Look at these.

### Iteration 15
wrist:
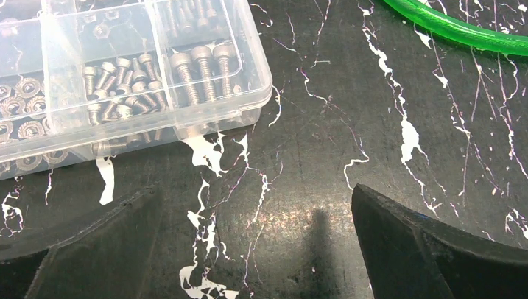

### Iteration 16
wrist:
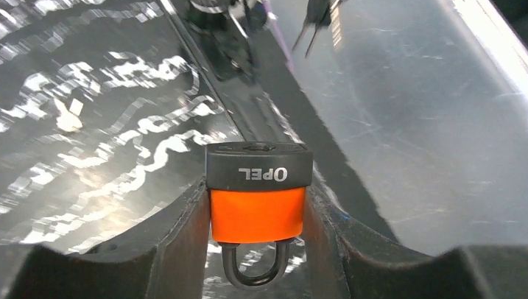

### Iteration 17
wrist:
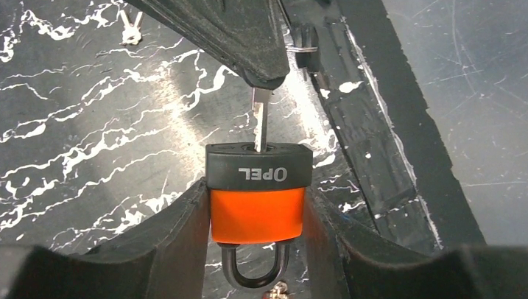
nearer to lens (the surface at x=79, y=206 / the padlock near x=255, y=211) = padlock near x=255, y=211
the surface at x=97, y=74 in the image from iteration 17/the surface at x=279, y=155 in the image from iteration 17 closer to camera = surface at x=279, y=155 in the image from iteration 17
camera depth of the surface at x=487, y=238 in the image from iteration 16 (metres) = 0.498
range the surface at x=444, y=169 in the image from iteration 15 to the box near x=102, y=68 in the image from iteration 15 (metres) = 0.199
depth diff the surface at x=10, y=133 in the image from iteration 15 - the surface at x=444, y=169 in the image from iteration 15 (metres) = -0.047
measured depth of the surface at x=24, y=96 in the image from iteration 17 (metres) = 0.390
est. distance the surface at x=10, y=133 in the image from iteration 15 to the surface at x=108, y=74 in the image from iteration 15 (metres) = 0.051
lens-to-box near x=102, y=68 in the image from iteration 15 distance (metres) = 0.157
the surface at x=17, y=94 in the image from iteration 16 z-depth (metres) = 0.393
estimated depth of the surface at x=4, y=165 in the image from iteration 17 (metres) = 0.388
